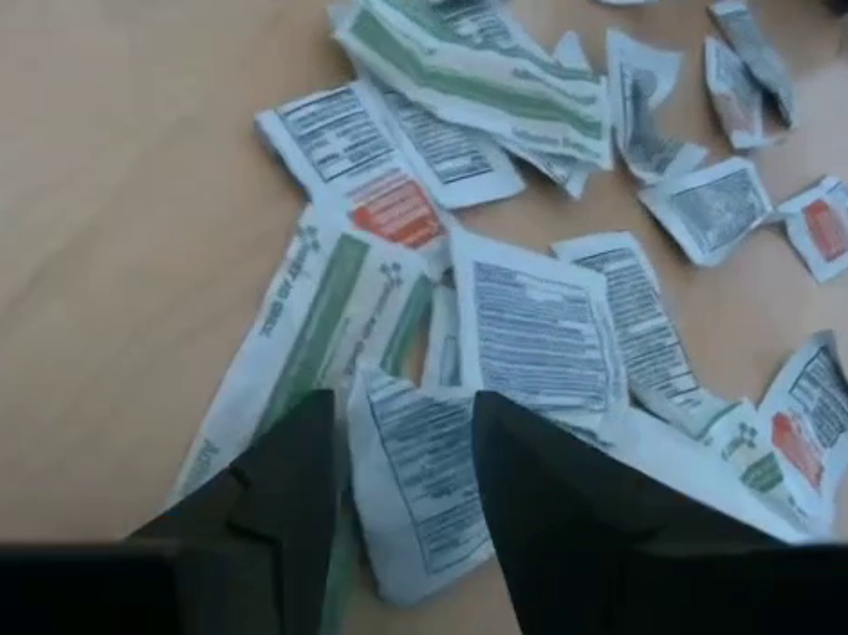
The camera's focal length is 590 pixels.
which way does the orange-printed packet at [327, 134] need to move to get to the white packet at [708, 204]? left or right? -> right
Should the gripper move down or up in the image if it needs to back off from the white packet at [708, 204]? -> down
